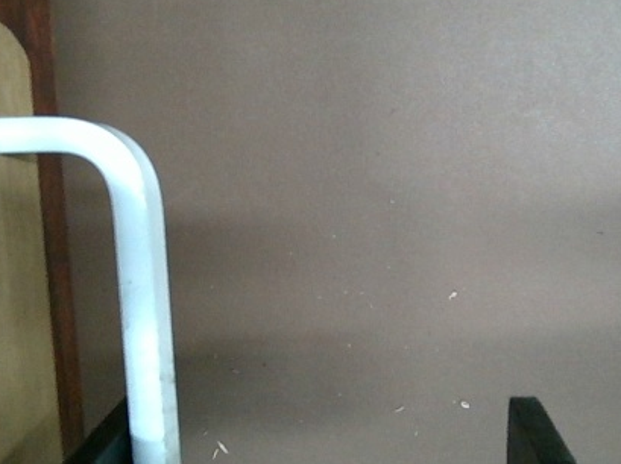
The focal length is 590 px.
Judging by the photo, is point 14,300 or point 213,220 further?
point 213,220

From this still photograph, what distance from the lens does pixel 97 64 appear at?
0.909 ft

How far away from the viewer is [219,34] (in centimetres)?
27.1

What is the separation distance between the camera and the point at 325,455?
29.4 cm

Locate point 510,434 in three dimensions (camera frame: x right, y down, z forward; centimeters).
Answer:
(5.0, 5.1, 14.5)

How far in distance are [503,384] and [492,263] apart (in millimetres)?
61

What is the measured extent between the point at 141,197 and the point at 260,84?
0.17m

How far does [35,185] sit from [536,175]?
0.707 ft

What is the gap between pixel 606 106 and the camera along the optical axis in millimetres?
262

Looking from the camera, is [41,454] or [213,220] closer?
[41,454]

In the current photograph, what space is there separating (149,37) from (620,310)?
25.8 cm

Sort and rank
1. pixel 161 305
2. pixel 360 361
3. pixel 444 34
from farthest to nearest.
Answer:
pixel 360 361, pixel 444 34, pixel 161 305

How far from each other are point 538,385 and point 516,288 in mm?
50

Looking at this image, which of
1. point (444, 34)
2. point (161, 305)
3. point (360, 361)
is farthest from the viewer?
point (360, 361)

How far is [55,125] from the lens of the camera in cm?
11.7

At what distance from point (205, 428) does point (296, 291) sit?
0.267 ft

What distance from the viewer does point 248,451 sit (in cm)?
29.7

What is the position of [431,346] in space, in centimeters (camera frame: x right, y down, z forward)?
(5.9, 5.5, 28.3)

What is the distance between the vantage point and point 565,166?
267mm

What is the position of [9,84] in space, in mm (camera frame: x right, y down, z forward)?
(-60, -30, 123)

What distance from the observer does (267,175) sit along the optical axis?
278 mm

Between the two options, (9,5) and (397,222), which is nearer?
(9,5)

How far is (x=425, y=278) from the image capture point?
27.9 cm
